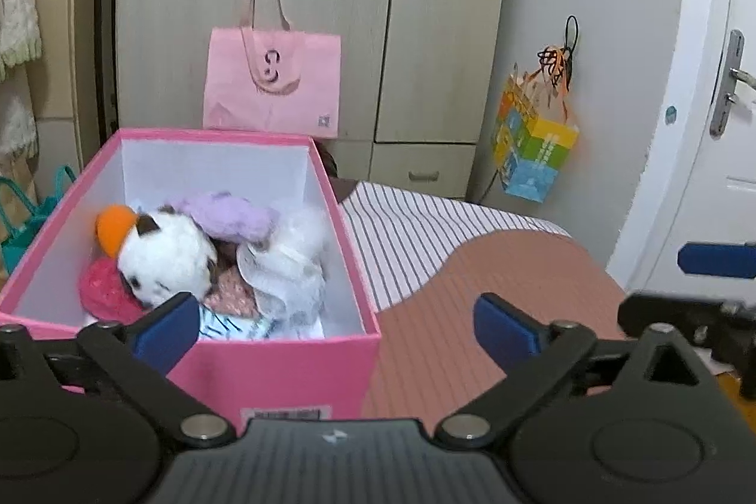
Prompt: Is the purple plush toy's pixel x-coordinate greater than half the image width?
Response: No

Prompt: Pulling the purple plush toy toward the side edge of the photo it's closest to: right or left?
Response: Left

